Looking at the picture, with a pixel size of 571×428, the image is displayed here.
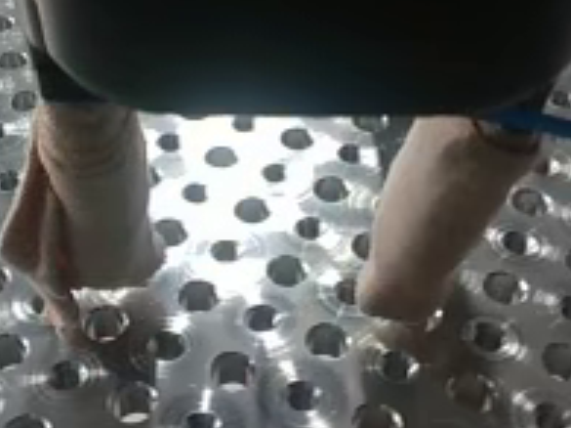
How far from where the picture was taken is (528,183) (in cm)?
21.2

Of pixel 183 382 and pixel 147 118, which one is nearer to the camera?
pixel 183 382

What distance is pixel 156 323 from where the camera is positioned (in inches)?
6.96

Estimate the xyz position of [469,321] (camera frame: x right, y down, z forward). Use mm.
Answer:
(37, 21, 181)

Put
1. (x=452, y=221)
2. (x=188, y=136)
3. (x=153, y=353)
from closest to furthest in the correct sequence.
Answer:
(x=452, y=221) < (x=153, y=353) < (x=188, y=136)

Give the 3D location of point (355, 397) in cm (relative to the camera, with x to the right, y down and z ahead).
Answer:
(1.3, 3.4, 16.6)

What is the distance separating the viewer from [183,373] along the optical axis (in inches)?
6.64

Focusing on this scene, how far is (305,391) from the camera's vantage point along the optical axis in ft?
0.548

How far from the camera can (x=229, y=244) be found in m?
0.194

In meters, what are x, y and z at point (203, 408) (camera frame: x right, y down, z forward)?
(-0.015, 0.036, 0.163)

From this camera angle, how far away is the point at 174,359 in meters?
0.171

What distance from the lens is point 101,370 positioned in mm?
168

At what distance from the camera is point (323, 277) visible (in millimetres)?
188

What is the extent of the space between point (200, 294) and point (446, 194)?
6.1 cm

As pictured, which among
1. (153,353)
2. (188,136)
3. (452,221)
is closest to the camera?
(452,221)

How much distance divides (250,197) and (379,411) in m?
0.062

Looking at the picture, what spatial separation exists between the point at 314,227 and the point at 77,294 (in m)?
0.054

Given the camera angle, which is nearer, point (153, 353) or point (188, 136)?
point (153, 353)

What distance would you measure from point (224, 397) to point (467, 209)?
5.7cm

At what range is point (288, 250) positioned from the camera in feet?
0.634

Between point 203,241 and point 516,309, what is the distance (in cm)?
6.6

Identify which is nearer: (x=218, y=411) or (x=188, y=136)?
(x=218, y=411)

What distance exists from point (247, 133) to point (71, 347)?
0.076m
